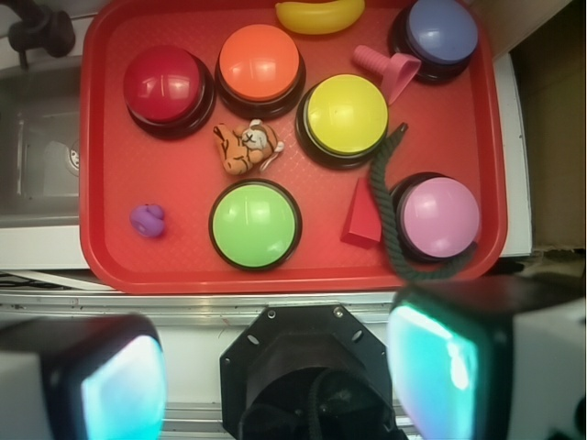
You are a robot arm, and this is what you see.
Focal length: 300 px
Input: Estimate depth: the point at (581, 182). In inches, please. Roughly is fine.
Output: Looks like 10in.
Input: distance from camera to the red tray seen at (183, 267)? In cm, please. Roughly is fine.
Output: 29cm.
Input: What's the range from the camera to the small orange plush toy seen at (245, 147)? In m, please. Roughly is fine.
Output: 0.26m.
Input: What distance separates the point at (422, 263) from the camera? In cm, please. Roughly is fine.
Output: Somewhere near 28cm.
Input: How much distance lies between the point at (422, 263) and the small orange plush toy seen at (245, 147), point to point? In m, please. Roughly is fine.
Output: Estimated: 0.19m.
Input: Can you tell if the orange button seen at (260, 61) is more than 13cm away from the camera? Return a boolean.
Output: True
